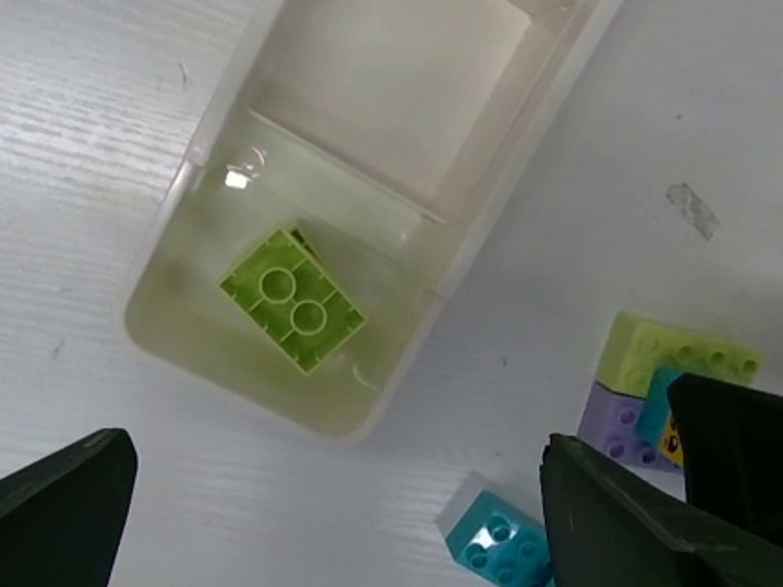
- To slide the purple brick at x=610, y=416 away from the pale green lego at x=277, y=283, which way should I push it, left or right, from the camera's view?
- right
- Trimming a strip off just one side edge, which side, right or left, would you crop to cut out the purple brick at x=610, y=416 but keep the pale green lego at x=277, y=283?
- right
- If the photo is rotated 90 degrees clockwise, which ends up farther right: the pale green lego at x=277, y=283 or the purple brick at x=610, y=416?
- the pale green lego
